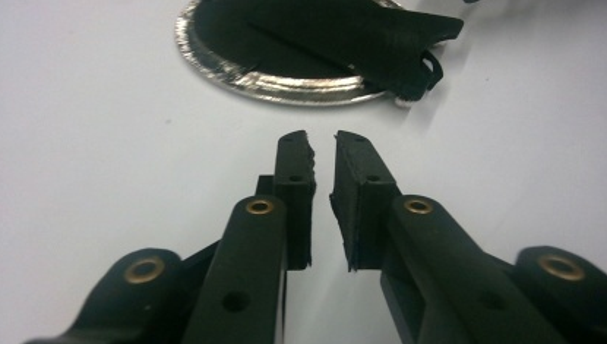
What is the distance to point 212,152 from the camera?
0.17 metres

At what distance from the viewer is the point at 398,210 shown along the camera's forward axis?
0.249 ft

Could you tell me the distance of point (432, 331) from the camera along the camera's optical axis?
2.23 inches

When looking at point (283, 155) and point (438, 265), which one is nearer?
point (438, 265)

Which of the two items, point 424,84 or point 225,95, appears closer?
point 424,84

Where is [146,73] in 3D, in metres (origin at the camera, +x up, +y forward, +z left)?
(0.067, 0.216, 0.107)

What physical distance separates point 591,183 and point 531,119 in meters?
0.04

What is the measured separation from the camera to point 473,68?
0.19 meters

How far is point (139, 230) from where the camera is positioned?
0.501 ft

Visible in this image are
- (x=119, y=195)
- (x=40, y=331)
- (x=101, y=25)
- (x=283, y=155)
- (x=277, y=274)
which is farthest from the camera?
(x=101, y=25)

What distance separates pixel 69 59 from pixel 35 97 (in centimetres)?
4.0

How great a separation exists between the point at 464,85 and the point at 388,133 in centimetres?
5.8

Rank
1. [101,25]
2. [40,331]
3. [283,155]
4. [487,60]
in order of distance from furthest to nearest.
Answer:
[101,25]
[487,60]
[40,331]
[283,155]

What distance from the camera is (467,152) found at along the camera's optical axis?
0.525 ft

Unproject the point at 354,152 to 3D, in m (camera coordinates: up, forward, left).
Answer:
(0.006, 0.096, -0.015)

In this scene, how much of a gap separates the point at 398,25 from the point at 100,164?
0.640 ft

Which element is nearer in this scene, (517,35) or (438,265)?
(438,265)

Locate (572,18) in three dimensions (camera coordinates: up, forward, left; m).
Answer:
(0.100, 0.207, -0.176)

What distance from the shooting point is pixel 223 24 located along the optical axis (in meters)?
0.23

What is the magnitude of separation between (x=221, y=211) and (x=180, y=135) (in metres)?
0.06

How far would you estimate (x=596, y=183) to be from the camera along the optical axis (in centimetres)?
14.5

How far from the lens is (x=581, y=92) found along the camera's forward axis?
0.17 meters

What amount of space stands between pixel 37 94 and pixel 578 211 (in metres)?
0.32
